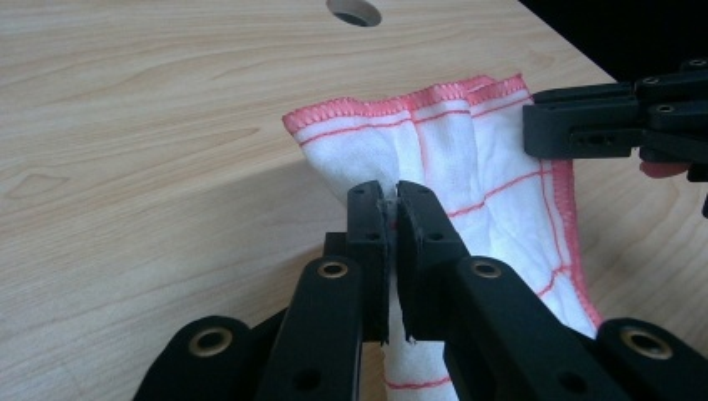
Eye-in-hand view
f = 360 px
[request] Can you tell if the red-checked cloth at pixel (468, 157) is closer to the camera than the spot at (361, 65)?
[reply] yes
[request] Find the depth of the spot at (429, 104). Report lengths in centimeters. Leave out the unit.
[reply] 13.5
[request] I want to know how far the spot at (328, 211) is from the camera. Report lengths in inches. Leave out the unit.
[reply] 7.4
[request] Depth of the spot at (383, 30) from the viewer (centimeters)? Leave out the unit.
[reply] 30.9
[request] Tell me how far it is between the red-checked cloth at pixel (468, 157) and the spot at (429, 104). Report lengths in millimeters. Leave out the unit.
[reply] 25
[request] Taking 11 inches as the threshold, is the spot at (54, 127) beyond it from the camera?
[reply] no
